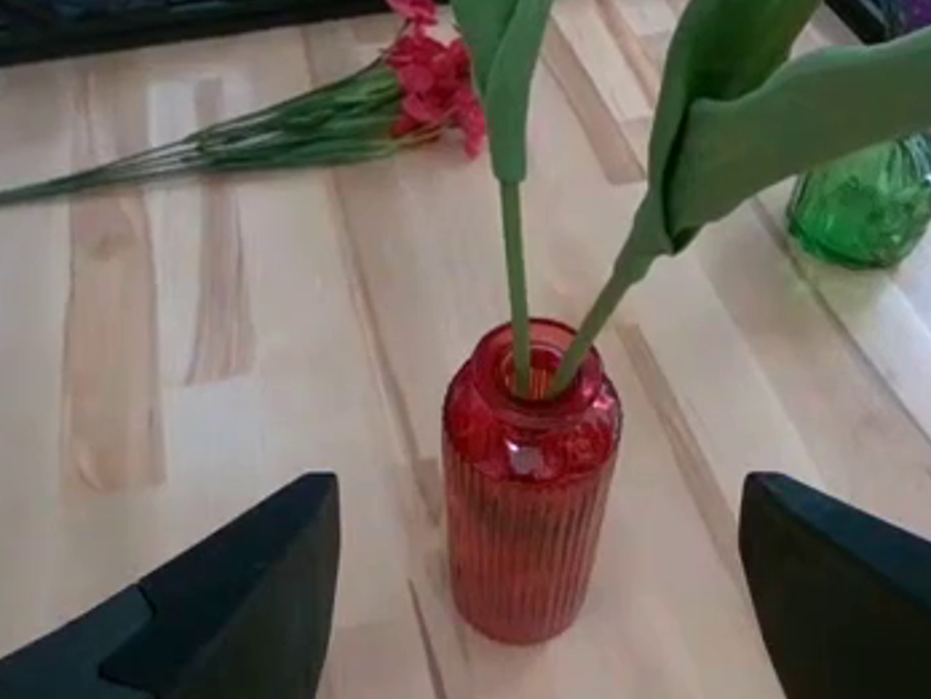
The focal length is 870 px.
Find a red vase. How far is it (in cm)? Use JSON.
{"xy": [528, 443], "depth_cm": 23.5}
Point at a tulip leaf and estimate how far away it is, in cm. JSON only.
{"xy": [849, 97], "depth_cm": 10.2}
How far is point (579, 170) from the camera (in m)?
0.477
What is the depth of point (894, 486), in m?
0.357
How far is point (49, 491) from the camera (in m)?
0.353
